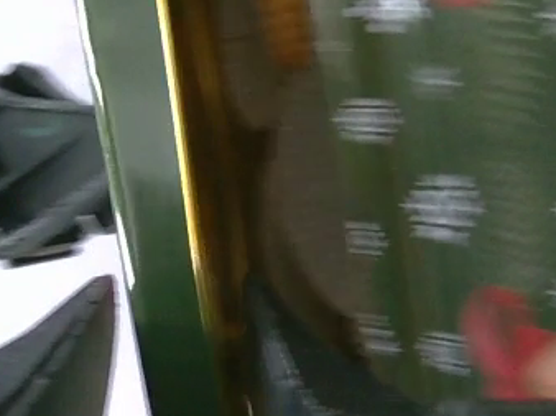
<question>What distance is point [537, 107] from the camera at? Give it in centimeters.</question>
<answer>12 cm</answer>
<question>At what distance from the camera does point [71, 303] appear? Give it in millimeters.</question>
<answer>121 mm</answer>
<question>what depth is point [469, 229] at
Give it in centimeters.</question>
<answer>12 cm</answer>
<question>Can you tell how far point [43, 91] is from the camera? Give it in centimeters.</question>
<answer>32 cm</answer>
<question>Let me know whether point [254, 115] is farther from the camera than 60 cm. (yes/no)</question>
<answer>no</answer>
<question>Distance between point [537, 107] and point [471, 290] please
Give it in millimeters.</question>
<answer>34 mm</answer>
